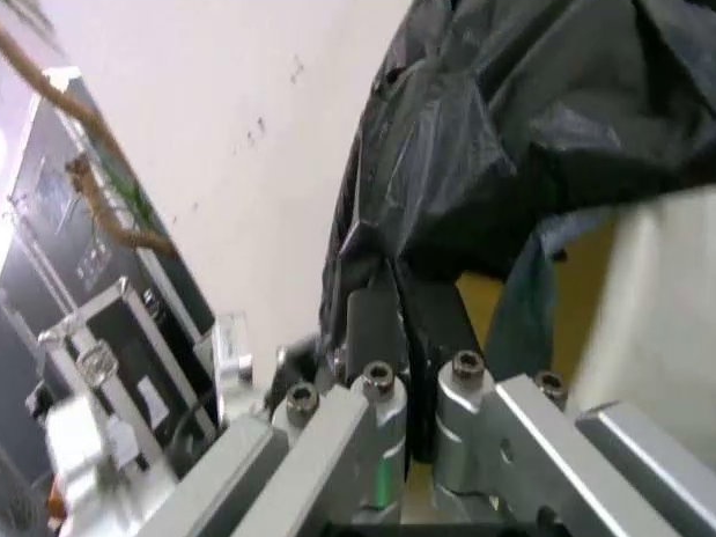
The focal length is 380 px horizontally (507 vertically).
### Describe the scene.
A metal gripper is at the bottom of a tilted view, with crumpled black plastic at and above its fingertips. A pale wall with small dark marks is behind it. On the left are a brown branch-like stem and dark cases with silvery metal edges.

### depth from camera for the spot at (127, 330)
Depth: 114.0 cm.

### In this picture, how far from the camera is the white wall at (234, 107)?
Somewhere near 59.9 cm.

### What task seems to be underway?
Handling a black plastic bag

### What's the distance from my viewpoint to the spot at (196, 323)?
I'd say 153.2 cm.

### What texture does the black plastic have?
Crumpled and slightly shiny

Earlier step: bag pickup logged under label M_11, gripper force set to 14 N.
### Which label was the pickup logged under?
The pickup was logged under label M_11.

